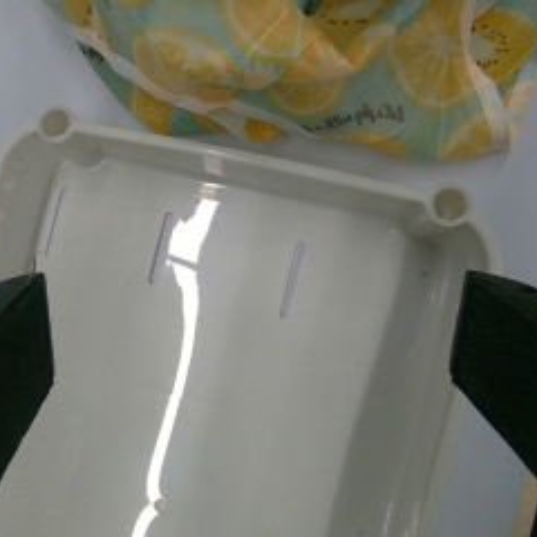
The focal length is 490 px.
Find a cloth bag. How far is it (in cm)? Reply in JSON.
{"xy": [307, 61], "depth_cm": 15.1}
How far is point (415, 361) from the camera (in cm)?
21.1
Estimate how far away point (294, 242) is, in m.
0.22
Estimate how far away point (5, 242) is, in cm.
22.2
